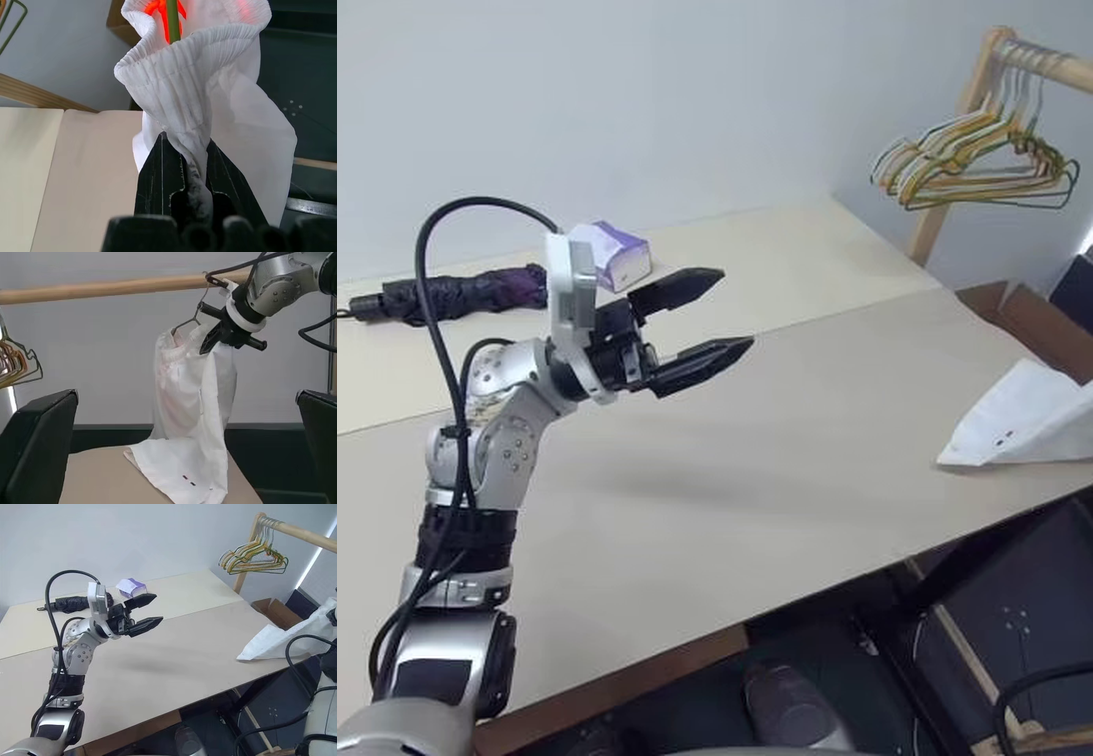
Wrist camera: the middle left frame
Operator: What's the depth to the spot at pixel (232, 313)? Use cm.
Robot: 47.6
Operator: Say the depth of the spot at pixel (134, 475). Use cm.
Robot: 54.3
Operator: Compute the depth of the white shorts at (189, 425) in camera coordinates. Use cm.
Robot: 61.1
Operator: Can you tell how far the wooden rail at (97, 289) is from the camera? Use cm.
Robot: 61.6
